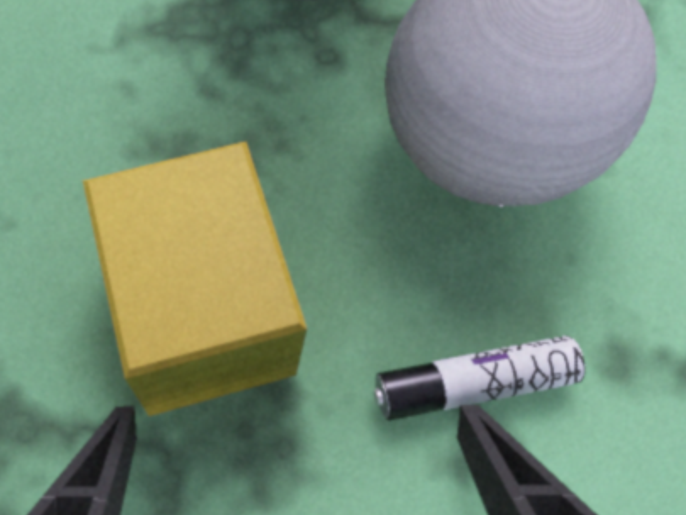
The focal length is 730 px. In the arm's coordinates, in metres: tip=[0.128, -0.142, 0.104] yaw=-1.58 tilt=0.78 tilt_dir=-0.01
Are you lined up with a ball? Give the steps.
Ball: at (520, 75)
Going straight down, the gripper lands at: (295, 428)
Offset right in the picture ≈ 0.041 m
Offset up in the picture ≈ 0.056 m
Picture right, in the arm's axes = (cos(yaw), sin(yaw)) = (cos(-1.58), sin(-1.58)) = (-0.009, -1.000)
Picture up, in the arm's axes = (-sin(yaw), cos(yaw)) = (1.000, -0.009)
Move = offset right * picture right + offset up * picture up = 0.041 * (-0.009, -1.000) + 0.056 * (1.000, -0.009) = (0.056, -0.042) m
Goal = tip + move = (0.128, -0.142) + (0.056, -0.042) = (0.184, -0.184) m
Length of the move = sqrt(0.056^2 + (-0.042)^2) = 0.070 m
Lined up (within 0.02 m)? 0.070 >= 0.02, so no
